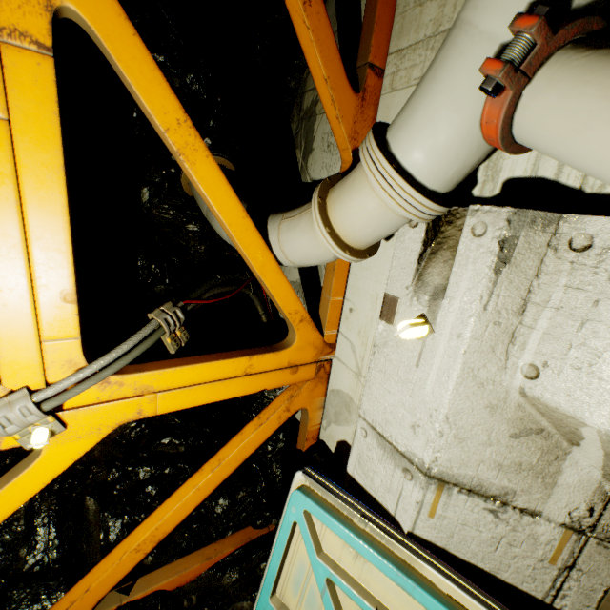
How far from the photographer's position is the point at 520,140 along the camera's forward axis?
4.29ft

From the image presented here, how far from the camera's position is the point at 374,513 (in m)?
2.06

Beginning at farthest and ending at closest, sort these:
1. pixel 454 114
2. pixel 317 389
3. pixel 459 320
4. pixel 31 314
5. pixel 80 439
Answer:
pixel 317 389 > pixel 80 439 > pixel 31 314 > pixel 459 320 > pixel 454 114

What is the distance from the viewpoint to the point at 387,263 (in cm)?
258

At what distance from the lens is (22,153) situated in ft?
5.10

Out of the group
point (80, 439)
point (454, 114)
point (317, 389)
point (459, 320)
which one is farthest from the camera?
point (317, 389)

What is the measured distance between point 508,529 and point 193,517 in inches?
130

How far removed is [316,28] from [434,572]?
3530 millimetres

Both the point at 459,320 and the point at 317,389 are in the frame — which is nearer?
the point at 459,320

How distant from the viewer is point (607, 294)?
1.24 meters

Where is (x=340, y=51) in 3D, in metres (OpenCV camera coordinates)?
(0.34, -2.43, 2.93)

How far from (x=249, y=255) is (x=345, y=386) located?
1672 millimetres

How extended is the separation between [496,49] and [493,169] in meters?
0.77

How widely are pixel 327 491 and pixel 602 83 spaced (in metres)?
2.49

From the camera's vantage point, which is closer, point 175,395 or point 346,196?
point 346,196

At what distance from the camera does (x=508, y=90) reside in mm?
1165

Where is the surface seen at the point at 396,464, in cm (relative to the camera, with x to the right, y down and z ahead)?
(62, 108, 206)

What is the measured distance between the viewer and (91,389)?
6.83 feet

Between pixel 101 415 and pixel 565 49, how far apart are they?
3131mm

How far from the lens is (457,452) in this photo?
1771 mm

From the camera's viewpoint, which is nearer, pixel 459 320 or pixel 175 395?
pixel 459 320

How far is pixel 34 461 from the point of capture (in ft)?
6.72

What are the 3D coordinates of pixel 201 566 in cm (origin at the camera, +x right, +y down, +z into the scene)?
(-109, 276, 322)
